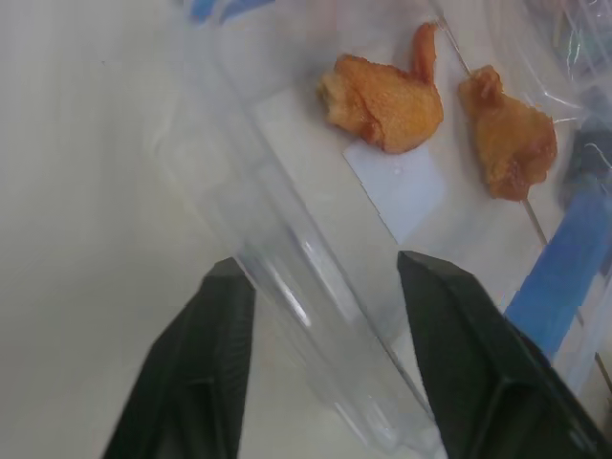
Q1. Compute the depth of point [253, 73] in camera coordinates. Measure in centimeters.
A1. 14.8cm

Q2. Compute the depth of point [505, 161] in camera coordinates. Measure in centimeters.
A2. 20.9cm

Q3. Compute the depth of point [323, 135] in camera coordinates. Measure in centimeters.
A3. 16.0cm

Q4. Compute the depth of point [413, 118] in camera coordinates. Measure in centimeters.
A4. 16.6cm

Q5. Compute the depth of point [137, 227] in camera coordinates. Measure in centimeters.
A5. 12.1cm

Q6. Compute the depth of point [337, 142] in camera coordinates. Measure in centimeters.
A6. 16.3cm

